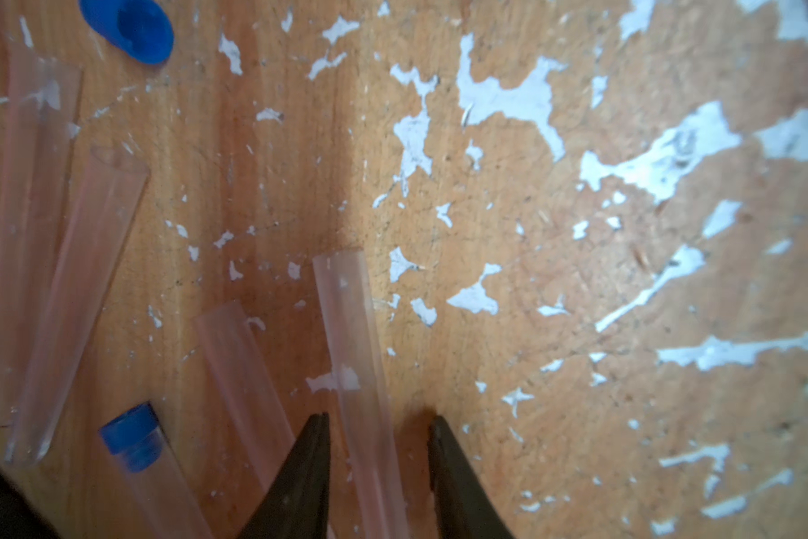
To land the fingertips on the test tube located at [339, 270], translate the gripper 14 mm to the left, 42 mm up and 22 mm forward.
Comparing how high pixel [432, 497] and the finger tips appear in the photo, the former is lower.
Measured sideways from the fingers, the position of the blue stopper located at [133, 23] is 72 mm to the left.
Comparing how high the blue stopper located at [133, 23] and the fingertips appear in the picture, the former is higher.
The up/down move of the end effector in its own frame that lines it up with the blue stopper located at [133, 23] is 106 mm up.
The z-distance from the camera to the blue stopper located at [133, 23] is 87 mm.
